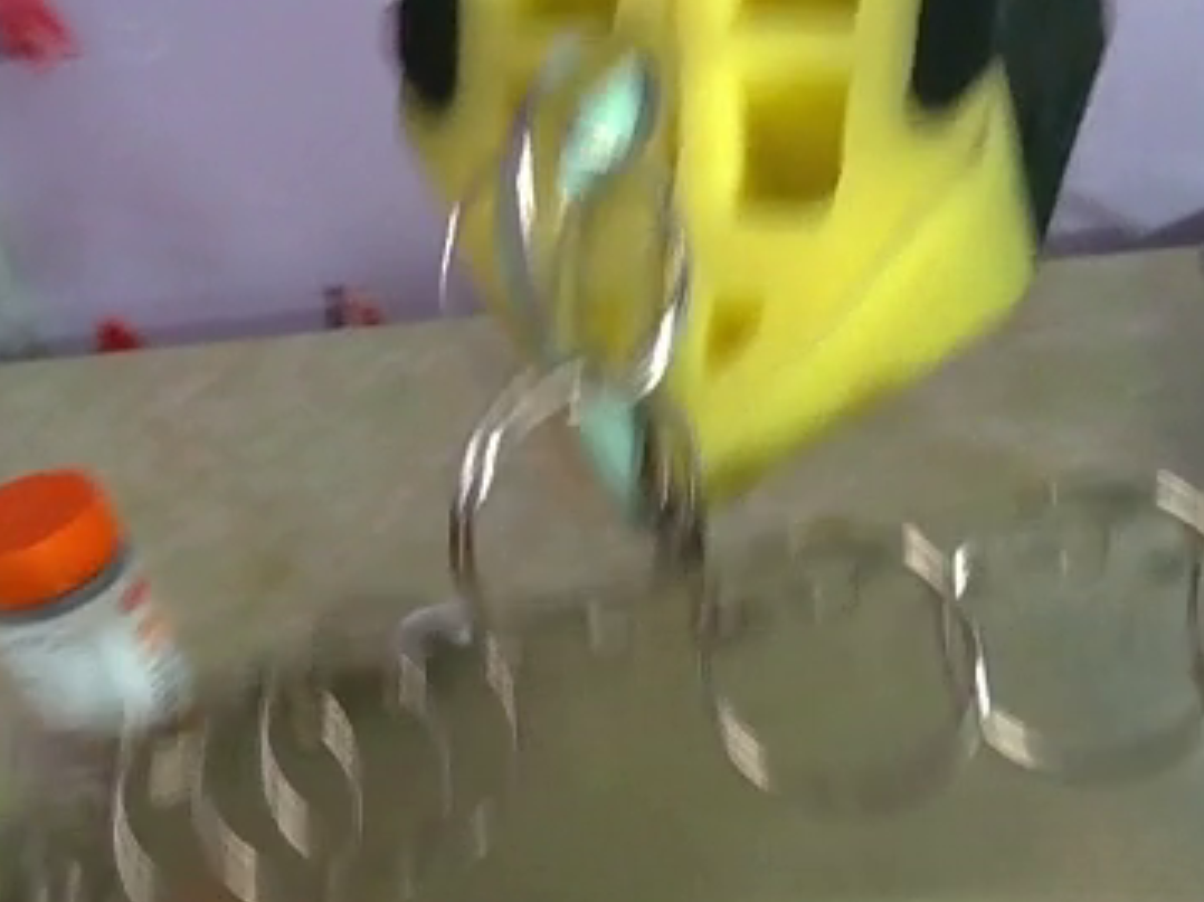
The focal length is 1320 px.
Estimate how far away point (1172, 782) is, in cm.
35.8
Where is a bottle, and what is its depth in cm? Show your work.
Position in the image: (38, 548)
Endpoints: (4, 483), (123, 730)
Size in pixels = √((123 - 4)² + (730 - 483)²) = 274 px
Physical size ≈ 8.7 cm
Distance from the camera = focal length · physical size / size in pixels = 1320 · 8.7 / 274 = 41.9 cm
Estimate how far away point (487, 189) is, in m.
0.11
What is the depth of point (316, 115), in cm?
74.3
